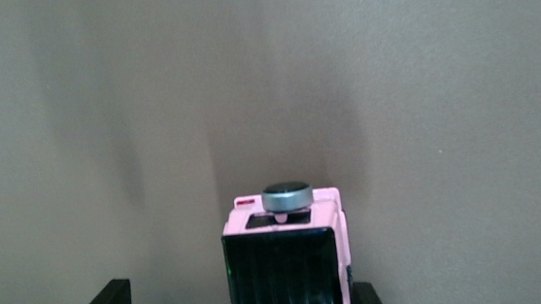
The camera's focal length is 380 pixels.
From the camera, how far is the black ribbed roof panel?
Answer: 13.6 centimeters
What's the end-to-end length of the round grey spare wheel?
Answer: 2.0 centimeters
